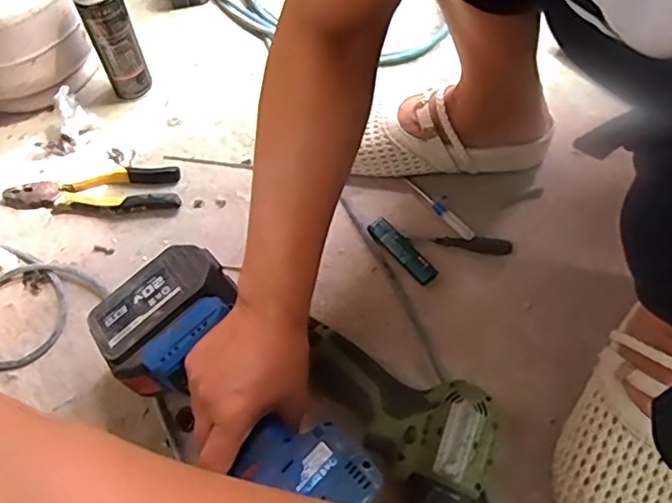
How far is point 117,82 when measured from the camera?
25.98 inches

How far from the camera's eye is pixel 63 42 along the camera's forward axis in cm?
62.0

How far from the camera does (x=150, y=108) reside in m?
0.688

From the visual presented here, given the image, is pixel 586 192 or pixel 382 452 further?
pixel 586 192

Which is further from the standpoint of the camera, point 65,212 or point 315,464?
point 65,212

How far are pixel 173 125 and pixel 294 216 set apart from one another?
346 mm

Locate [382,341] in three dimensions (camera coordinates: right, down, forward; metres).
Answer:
(0.041, 0.083, 0.551)

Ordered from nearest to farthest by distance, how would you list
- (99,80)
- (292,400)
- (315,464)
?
1. (315,464)
2. (292,400)
3. (99,80)

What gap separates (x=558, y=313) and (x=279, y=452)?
0.310 meters

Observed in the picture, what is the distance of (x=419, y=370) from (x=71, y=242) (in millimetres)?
383

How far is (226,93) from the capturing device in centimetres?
70.1

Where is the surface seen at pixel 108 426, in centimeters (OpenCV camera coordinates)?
(-20.3, 15.5, 49.9)

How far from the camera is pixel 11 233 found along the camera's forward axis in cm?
59.2

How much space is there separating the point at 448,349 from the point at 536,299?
0.102 m

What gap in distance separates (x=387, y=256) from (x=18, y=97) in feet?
1.574

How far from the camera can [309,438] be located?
0.388 meters

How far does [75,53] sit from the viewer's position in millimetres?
648

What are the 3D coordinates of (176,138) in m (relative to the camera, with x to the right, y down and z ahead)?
(-0.194, -0.137, 0.664)

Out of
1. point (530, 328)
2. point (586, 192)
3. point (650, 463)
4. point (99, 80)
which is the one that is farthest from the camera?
point (99, 80)

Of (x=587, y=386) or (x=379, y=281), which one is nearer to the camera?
(x=587, y=386)

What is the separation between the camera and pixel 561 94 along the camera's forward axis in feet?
2.348

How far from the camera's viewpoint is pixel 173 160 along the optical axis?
64.5 centimetres

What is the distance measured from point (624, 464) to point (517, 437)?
0.078m
